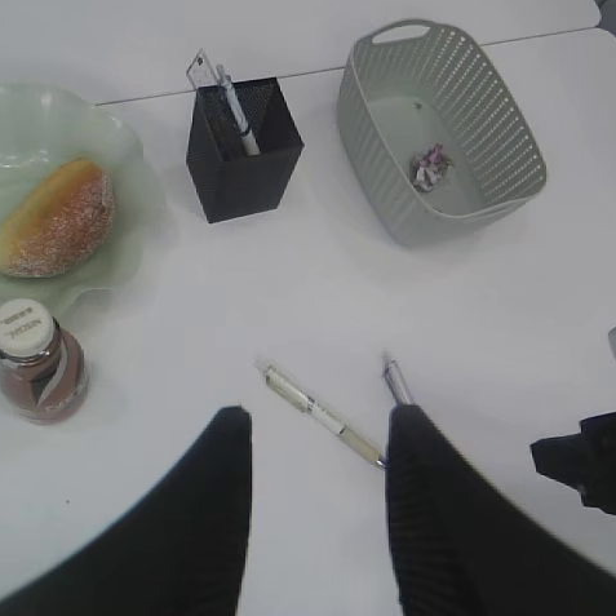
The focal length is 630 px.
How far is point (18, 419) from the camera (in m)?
0.493
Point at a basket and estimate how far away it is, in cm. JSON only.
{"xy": [428, 89], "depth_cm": 70.6}
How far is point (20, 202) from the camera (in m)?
0.556
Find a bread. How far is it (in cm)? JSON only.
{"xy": [63, 221], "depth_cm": 49.9}
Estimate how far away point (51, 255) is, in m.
0.502
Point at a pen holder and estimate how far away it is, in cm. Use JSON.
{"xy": [238, 184], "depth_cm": 54.3}
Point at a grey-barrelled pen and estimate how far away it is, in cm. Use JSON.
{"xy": [393, 376], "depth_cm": 57.7}
